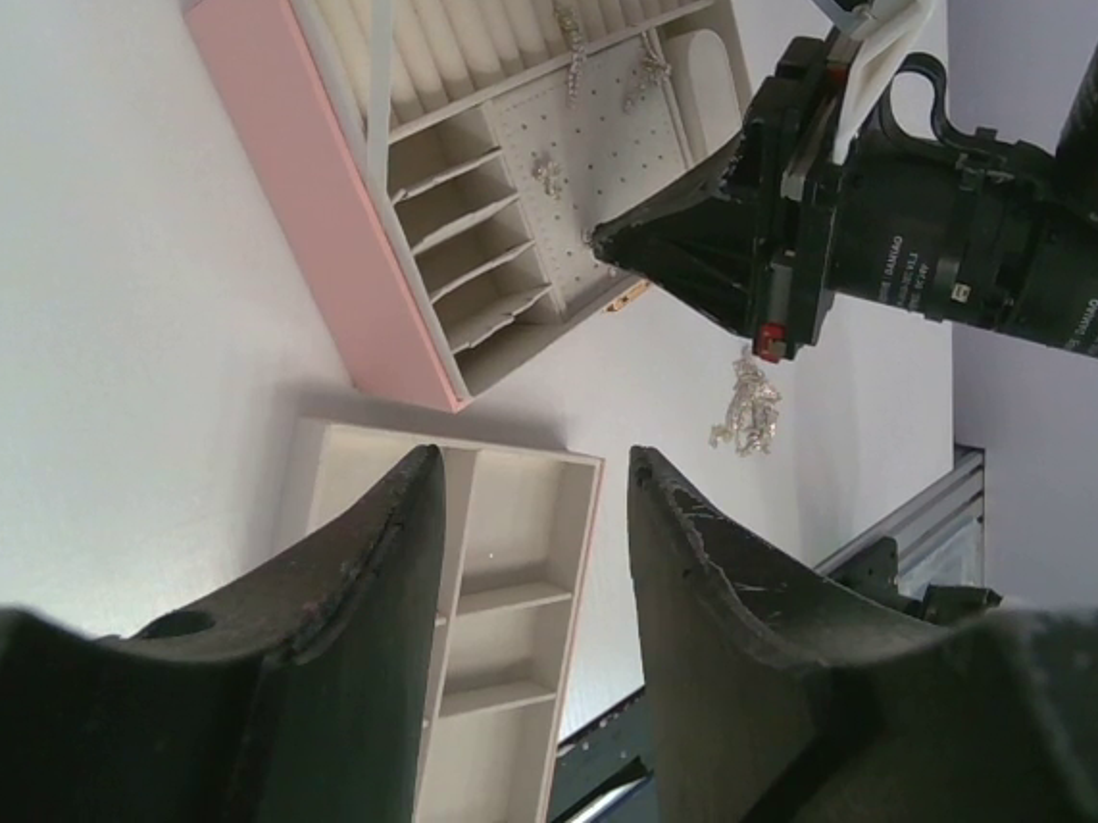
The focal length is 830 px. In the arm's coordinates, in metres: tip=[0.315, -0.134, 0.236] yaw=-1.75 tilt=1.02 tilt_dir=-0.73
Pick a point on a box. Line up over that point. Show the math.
Box: pixel (474, 64)
Spot straight below the gripper: (156, 382)
Gap right in the picture ≈ 0.103 m
Gap up in the picture ≈ 0.125 m
Picture right, in the arm's axes = (cos(yaw), sin(yaw)) = (cos(-1.75), sin(-1.75)) = (-0.178, -0.984)
Picture up, in the arm's axes = (-sin(yaw), cos(yaw)) = (0.984, -0.178)
Move = gap right · picture right + gap up · picture up = 0.103 · (-0.178, -0.984) + 0.125 · (0.984, -0.178) = (0.105, -0.124) m
Goal = tip + move = (0.315, -0.134) + (0.105, -0.124) = (0.420, -0.258) m
Length of the move = √(0.105² + (-0.124)²) = 0.162 m
Lined up before the move (within 0.02 m)? 0.162 ≥ 0.02, so no
